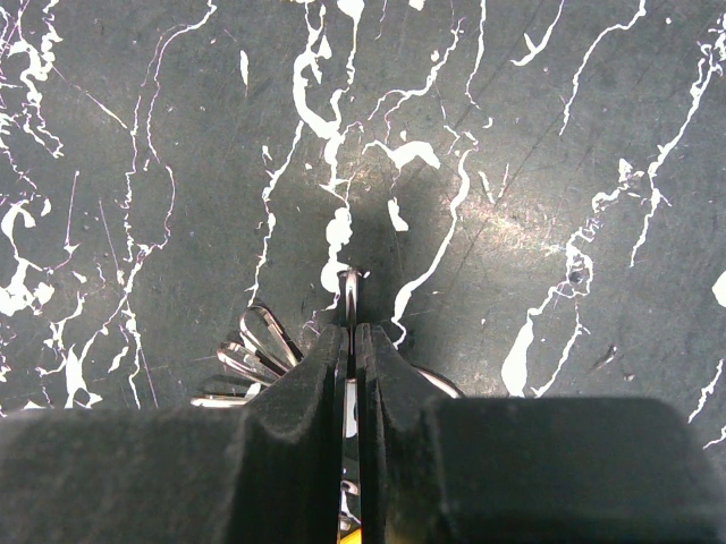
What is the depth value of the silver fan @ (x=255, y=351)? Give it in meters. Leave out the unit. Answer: 0.157
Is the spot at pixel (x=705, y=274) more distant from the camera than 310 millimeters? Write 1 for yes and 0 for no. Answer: 0
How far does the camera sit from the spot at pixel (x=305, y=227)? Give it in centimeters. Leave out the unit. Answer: 15.0
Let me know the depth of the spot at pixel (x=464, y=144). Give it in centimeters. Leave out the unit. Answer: 14.3
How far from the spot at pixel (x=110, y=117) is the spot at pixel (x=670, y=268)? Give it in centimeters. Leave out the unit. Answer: 19.2
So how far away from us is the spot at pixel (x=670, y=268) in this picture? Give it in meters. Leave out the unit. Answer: 0.143
